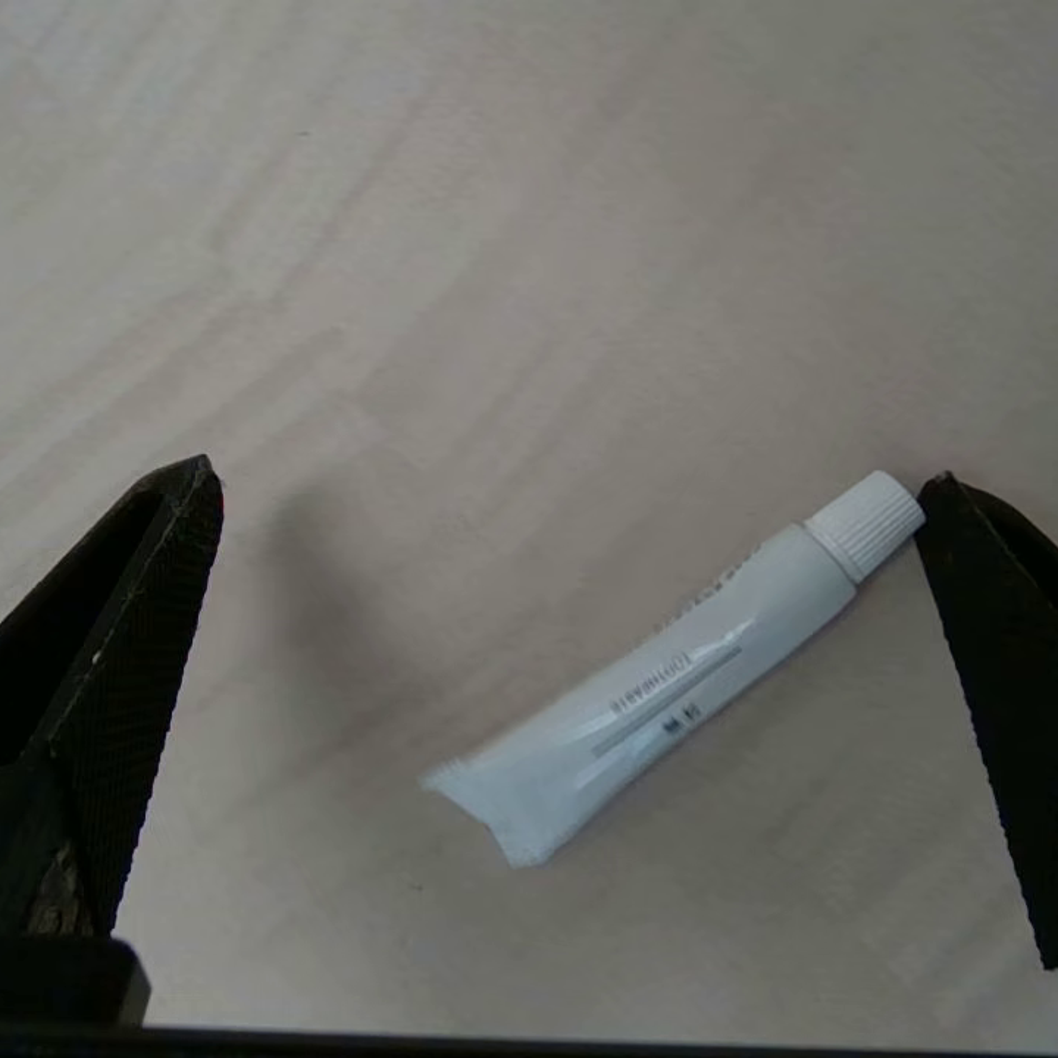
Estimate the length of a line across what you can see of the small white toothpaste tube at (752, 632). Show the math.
Physical size ~ 6.6 cm
Opposite edges: (480, 821), (923, 515)
Apparent size = sqrt((923 - 480)**2 + (821 - 515)**2) = 538 px
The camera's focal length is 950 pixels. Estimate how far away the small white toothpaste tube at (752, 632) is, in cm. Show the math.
Depth = focal length * physical size / apparent size = 950 * 6.6 / 538 = 11.7 cm
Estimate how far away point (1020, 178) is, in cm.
11.2
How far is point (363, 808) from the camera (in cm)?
12.6
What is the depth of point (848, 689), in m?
0.114
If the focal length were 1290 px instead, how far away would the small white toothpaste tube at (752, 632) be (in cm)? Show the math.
Depth = focal length * physical size / apparent size = 1290 * 6.6 / 538 = 15.8 cm
